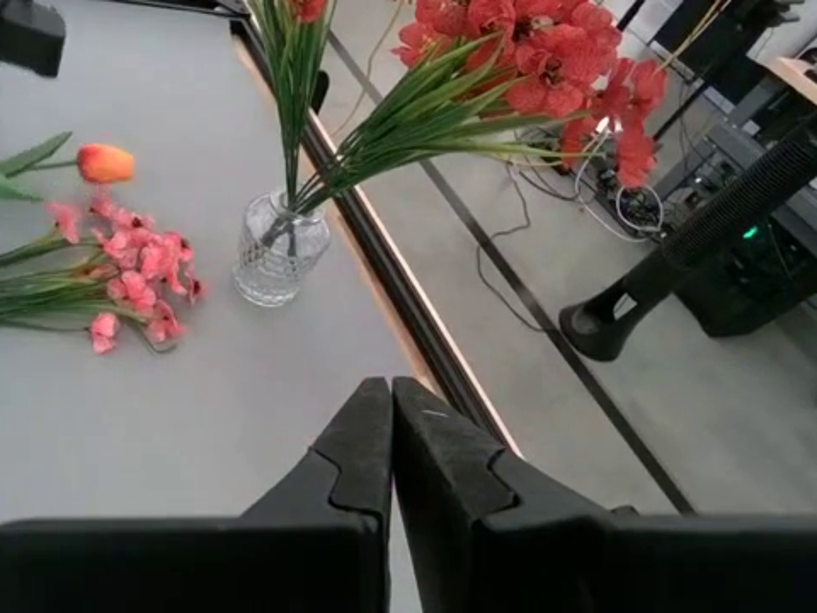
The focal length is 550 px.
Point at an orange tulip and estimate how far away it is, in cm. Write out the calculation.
Location: (104, 164)
Opposite edges: (77, 163), (133, 163)
Size in the image = 133 - 77 = 56 px
Physical size ~ 4.5 cm
Distance = focal length * physical size / size in the image = 550 * 4.5 / 56 = 44.2 cm
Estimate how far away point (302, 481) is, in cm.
6.4
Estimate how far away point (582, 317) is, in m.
2.21
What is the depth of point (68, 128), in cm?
54.4
